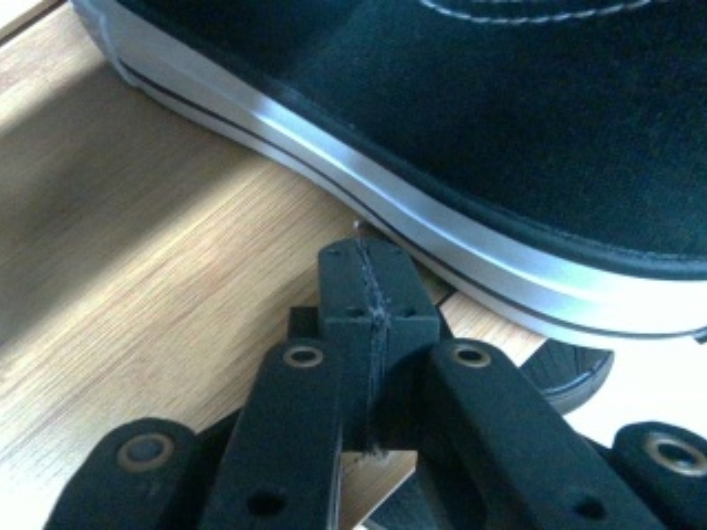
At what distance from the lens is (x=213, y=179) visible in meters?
0.14

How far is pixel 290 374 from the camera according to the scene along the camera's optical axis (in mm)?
68

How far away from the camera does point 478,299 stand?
0.10m

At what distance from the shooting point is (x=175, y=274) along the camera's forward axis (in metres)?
0.12

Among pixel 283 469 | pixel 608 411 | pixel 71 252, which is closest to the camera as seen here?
pixel 283 469

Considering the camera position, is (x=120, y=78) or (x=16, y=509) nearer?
(x=16, y=509)

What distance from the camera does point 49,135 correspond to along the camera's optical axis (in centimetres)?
15.1

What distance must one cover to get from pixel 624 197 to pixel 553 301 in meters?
0.03

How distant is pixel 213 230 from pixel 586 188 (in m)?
0.09

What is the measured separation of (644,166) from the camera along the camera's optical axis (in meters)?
0.10

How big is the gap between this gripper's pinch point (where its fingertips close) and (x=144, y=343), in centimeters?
5.5

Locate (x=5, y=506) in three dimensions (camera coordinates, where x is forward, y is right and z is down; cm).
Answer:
(10.5, -8.1, 5.7)

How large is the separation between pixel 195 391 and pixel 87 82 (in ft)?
0.39

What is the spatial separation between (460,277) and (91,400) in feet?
0.30

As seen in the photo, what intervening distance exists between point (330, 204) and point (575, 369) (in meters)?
0.17

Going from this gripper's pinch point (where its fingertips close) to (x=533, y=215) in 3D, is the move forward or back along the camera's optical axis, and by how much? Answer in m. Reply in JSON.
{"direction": "back", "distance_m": 0.019}

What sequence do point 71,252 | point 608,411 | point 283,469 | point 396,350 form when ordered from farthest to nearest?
1. point 608,411
2. point 71,252
3. point 396,350
4. point 283,469

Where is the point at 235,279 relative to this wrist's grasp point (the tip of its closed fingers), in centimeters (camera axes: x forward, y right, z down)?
(0.8, -3.1, -0.4)

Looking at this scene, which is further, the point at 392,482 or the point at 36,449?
the point at 36,449

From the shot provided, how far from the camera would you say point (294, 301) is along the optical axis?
0.388ft

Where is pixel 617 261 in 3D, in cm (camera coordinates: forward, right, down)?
(8.4, 4.4, -0.1)

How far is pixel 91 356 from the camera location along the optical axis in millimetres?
118

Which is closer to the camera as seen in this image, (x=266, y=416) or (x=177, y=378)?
(x=266, y=416)

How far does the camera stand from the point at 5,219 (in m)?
0.14

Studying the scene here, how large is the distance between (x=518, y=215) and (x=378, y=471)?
0.06 metres

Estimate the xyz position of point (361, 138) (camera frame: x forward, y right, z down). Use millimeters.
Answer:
(112, 2, -29)

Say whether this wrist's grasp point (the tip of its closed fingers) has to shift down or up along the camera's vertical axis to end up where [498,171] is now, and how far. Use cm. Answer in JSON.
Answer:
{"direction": "up", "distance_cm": 2.8}
